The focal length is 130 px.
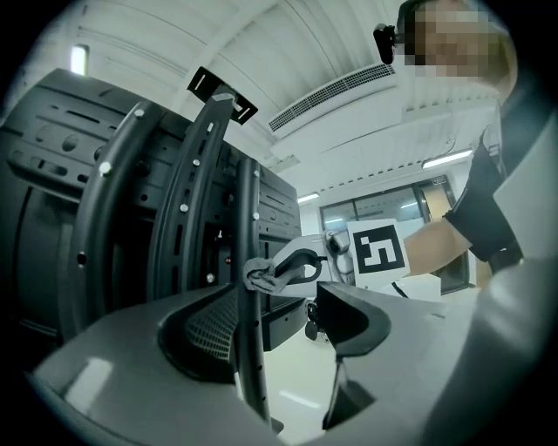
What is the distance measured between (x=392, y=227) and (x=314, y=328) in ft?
6.894

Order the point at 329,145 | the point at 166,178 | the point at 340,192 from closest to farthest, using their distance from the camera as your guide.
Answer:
the point at 166,178
the point at 329,145
the point at 340,192

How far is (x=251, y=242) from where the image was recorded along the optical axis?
0.219m

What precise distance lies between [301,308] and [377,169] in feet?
10.802

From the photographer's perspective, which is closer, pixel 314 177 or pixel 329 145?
pixel 329 145

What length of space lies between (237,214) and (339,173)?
9.958ft

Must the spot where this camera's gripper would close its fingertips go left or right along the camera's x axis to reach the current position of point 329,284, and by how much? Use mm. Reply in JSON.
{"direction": "right", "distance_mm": 27}

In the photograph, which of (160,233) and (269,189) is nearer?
(160,233)

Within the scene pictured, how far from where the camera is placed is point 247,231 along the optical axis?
220 mm

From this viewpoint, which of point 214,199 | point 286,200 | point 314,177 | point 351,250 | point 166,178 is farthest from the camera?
point 314,177

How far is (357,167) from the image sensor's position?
2.443m

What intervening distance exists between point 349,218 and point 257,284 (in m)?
3.720

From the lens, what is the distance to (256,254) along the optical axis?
0.719ft

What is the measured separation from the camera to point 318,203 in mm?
3809

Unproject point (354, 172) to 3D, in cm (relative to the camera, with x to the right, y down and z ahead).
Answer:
(172.5, -108.0, 263.0)

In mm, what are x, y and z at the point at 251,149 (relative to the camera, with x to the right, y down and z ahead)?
(-411, -1129, 1912)

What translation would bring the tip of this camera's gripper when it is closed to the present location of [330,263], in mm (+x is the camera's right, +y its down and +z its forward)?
(66, 6, 62)

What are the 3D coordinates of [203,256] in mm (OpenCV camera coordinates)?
(-145, 70, 235)

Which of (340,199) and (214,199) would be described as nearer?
(214,199)

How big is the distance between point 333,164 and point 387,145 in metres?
1.067

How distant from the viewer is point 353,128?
4.015 feet

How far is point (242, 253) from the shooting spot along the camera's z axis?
0.209 metres

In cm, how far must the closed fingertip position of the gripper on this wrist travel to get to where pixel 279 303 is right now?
38.7

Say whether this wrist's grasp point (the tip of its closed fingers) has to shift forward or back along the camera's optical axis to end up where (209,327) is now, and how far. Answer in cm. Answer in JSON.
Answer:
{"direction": "back", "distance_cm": 5.6}

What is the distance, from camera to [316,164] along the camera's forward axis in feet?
7.747

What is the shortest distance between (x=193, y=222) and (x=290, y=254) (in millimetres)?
160

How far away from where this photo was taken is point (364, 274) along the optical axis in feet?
0.411
